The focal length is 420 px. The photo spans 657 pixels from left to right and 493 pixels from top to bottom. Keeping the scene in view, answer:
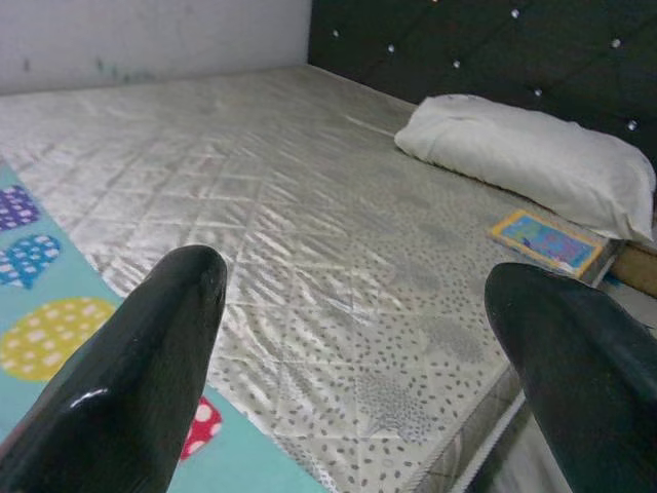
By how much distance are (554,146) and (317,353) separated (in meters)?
0.760

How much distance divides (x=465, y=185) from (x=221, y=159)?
0.589 m

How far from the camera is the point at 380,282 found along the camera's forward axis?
682 mm

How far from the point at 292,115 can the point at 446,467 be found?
1.055 m

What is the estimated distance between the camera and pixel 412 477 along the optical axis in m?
0.436

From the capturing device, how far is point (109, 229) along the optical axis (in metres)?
0.698

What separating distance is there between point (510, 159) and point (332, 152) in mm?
431

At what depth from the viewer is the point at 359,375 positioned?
53.2cm

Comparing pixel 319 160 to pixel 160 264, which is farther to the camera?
pixel 319 160

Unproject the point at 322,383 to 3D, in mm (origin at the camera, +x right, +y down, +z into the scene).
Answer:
(-12, 169, 514)

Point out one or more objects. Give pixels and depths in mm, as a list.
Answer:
- small colourful book (546, 241): 848 mm

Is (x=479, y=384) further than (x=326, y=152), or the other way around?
(x=326, y=152)

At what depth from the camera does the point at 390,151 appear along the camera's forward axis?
1.137 m

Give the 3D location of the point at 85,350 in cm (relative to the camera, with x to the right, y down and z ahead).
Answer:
(-3.8, 1.6, 6.3)

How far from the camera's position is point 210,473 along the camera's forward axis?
0.406 m

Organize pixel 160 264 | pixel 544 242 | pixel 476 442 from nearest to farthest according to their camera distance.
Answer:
pixel 160 264 → pixel 476 442 → pixel 544 242

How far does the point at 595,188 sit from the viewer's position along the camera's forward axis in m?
0.894

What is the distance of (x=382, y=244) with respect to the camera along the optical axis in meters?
0.770
